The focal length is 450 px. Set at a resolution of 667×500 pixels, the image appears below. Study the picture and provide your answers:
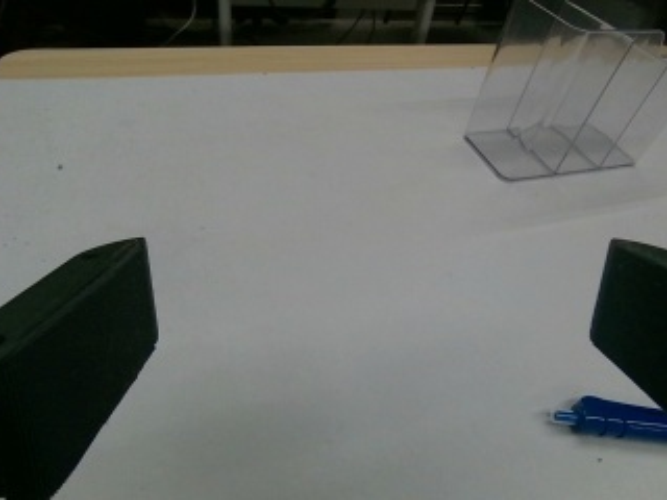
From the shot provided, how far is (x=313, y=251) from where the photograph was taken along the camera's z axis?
0.241 metres

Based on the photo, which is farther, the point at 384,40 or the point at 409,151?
the point at 384,40

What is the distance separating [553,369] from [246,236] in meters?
0.165

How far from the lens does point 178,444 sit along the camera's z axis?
0.167 meters

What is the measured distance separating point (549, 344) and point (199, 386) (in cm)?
16.2

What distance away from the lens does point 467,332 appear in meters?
0.216

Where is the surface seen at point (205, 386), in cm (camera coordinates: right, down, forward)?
(-5.1, 5.5, 18.3)

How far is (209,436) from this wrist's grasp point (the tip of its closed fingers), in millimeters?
103

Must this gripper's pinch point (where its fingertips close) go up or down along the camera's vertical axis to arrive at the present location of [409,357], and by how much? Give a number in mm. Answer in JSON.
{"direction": "down", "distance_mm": 41}

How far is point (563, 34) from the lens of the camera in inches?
10.52

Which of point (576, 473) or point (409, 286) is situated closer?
point (576, 473)

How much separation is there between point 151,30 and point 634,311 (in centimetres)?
174.7

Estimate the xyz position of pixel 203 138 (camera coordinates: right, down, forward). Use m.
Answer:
(-0.085, -0.073, 0.298)

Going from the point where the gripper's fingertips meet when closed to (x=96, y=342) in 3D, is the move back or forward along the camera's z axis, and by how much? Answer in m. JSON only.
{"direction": "back", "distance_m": 0.043}

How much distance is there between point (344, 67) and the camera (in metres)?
0.430

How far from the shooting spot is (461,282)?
23.7 centimetres

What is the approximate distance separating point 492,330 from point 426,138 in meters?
0.165

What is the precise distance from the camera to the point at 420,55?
477 millimetres

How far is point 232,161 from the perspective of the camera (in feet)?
0.937

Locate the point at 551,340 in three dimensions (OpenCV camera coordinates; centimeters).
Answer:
(10.6, 4.4, 21.7)

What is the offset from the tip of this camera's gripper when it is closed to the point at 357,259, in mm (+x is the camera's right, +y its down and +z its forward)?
(0, -3, 127)

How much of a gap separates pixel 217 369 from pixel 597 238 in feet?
0.772

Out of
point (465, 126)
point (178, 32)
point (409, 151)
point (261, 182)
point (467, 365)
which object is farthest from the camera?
point (178, 32)

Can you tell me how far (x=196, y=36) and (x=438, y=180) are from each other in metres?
1.610

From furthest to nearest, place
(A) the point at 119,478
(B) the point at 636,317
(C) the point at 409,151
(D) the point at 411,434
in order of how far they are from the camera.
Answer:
1. (C) the point at 409,151
2. (D) the point at 411,434
3. (A) the point at 119,478
4. (B) the point at 636,317

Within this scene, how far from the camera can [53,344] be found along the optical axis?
0.061 m
